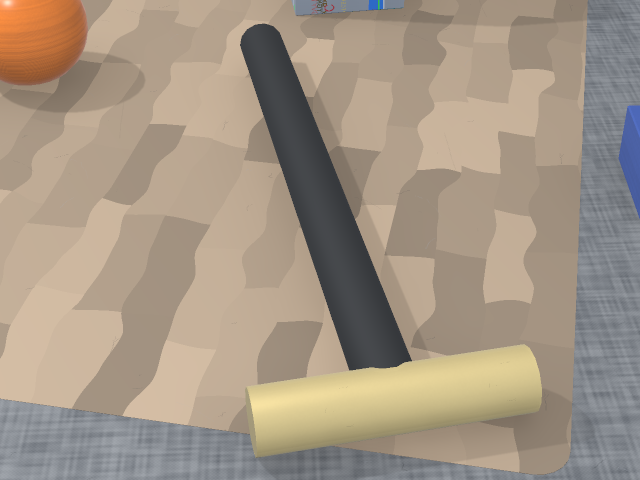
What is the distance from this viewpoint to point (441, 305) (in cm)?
51.3

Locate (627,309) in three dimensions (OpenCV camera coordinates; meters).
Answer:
(0.134, 0.030, 0.510)

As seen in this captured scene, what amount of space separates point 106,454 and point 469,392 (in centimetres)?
14.0

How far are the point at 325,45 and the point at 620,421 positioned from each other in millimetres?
335

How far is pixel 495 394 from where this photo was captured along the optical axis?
441 millimetres

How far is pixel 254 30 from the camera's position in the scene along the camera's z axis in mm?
672

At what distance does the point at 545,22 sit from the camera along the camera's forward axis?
0.73 metres

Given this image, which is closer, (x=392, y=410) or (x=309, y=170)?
(x=392, y=410)

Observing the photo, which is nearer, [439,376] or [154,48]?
[439,376]

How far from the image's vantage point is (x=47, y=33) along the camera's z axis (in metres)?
0.64

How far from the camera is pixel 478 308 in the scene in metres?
0.51

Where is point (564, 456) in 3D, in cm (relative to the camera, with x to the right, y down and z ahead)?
(9.2, 8.2, 44.2)

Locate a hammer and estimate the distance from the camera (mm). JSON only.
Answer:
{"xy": [359, 309], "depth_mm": 472}

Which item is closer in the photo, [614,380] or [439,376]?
[439,376]

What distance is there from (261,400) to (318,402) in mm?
21

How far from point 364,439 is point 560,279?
0.452 feet

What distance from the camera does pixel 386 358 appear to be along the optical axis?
1.472ft

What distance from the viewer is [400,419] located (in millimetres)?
436
